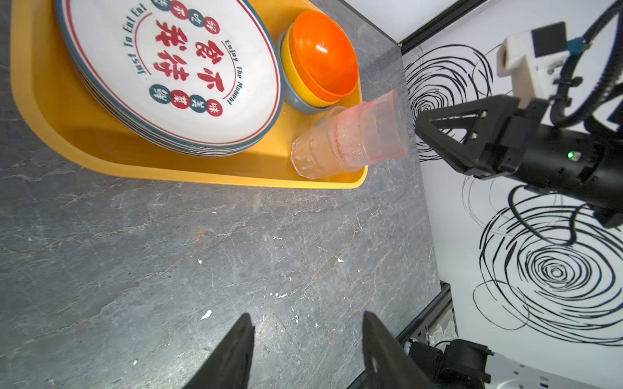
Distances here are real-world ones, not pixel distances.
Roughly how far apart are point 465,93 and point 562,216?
36.4 cm

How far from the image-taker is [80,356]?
175 millimetres

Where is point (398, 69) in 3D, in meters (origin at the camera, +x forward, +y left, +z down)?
(0.654, -0.270, -0.363)

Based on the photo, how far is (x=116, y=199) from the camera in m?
0.202

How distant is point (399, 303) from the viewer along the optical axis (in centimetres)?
48.6

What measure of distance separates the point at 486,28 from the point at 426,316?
2.364 ft

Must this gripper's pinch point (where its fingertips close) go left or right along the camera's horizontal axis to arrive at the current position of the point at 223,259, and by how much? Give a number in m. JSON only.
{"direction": "left", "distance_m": 0.100}

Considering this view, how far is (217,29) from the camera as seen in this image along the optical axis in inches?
10.10

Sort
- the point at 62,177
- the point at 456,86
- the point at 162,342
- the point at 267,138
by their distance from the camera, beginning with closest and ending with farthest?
the point at 62,177 → the point at 162,342 → the point at 267,138 → the point at 456,86

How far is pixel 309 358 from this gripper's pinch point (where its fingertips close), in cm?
27.7

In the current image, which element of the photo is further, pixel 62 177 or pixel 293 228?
pixel 293 228

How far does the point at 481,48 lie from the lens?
587mm

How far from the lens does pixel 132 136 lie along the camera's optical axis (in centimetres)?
21.1

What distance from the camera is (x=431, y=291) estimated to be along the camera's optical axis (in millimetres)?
598

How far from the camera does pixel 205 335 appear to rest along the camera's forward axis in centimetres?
23.4

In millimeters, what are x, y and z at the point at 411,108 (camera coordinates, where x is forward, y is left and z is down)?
(727, -344, -279)

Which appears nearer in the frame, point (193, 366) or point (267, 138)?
point (193, 366)

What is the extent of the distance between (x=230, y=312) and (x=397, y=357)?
23.5 centimetres

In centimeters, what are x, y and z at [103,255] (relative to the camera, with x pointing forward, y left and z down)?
(19.1, 18.2, 4.7)

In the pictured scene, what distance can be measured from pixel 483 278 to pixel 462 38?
637 millimetres

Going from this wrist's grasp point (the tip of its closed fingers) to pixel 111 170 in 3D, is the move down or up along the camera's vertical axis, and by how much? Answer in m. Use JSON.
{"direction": "up", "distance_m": 0.069}

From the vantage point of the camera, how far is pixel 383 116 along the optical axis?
0.773 feet

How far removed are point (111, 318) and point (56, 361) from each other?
0.121ft

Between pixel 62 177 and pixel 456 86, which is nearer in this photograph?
pixel 62 177

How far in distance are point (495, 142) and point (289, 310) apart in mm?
305

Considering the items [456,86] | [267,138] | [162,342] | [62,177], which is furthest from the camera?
[456,86]

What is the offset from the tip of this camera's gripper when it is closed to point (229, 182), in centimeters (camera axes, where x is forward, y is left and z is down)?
(10.5, 7.2, -6.4)
